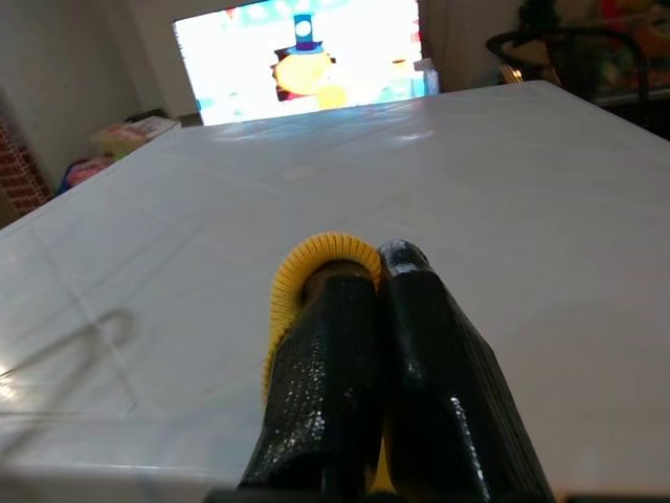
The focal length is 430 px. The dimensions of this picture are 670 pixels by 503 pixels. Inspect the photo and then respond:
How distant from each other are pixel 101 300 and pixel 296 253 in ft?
1.025

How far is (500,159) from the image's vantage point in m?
0.454

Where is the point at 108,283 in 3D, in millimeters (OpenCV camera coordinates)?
(-194, 31, 364)

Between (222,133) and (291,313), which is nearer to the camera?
(291,313)

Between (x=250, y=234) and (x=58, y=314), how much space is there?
167 millimetres

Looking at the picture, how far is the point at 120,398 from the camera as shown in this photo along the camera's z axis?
0.782ft

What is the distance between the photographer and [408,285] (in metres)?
0.075

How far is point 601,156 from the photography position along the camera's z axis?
0.412m

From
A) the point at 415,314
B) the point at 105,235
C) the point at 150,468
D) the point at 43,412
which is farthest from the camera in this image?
the point at 105,235

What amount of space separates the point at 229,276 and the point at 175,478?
0.544 feet

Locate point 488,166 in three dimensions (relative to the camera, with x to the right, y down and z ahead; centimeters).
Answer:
(16.1, -8.5, 44.2)

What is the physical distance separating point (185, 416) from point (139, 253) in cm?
23.7

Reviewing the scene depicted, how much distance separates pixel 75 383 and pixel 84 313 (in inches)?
3.35

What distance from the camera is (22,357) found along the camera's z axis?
28.9cm

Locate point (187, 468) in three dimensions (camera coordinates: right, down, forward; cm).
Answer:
(-6.7, 10.2, 19.5)

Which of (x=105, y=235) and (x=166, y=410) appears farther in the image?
(x=105, y=235)

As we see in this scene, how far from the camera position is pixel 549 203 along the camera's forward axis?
0.343m

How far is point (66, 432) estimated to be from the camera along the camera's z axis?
22.4 centimetres

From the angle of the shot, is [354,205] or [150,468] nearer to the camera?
[150,468]

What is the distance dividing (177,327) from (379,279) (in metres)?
0.239

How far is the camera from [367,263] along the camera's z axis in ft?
0.284

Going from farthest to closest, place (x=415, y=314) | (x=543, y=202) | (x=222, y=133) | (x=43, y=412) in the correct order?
(x=222, y=133) → (x=543, y=202) → (x=43, y=412) → (x=415, y=314)

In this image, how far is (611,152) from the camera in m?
0.414
